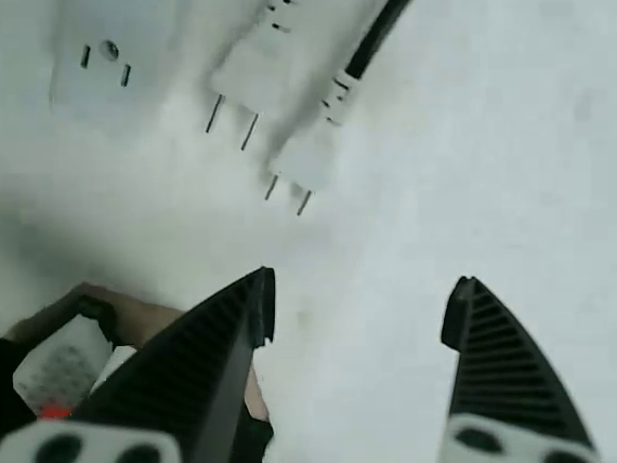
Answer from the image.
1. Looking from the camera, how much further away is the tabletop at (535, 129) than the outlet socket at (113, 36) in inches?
0.8
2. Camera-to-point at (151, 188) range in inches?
7.2
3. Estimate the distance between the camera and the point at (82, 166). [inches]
7.1
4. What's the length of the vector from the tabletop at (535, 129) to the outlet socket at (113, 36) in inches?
5.1
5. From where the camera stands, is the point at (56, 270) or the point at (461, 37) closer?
point at (461, 37)
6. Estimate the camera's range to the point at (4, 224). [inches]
7.9
